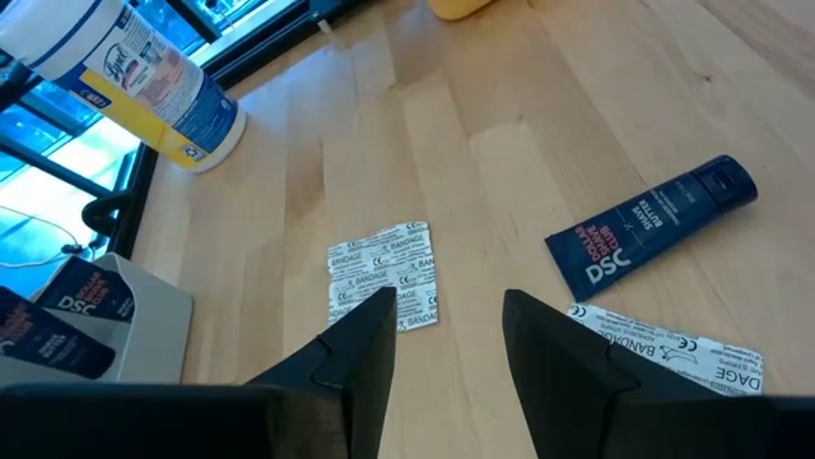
**Question:** If we only count the gripper's forward direction, how far is the silvery packet from the fingertips?
A. 2.2 in
B. 7.2 in
C. 13.2 in
D. 4.0 in
**Answer:** B. 7.2 in

**Question:** Would a move to the left bring the gripper in line with the silvery packet?
A. Yes
B. No
**Answer:** A. Yes

